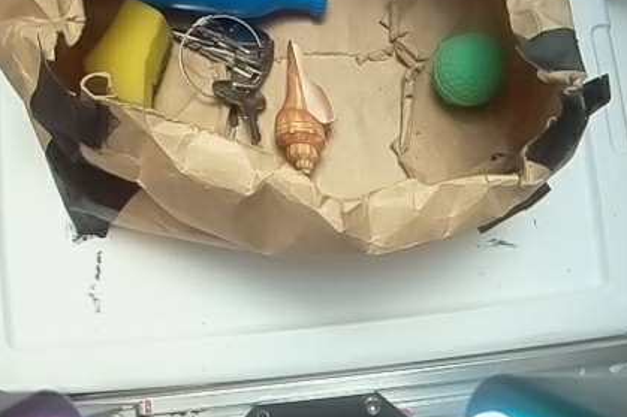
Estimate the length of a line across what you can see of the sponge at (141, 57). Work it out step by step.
True span ≈ 3.7 cm
Edges: (105, 33), (162, 71)
Span in pixels = √((162 − 105)² + (71 − 33)²) = 69 px
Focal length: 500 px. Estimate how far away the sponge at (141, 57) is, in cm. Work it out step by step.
Depth = focal length × true span / span in pixels = 500 × 3.7 / 69 = 26.8 cm
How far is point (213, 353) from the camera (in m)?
0.28
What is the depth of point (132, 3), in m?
0.27
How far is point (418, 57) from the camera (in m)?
0.29
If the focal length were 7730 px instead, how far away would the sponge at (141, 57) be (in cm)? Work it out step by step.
Depth = focal length × true span / span in pixels = 7730 × 3.7 / 69 = 414.5 cm
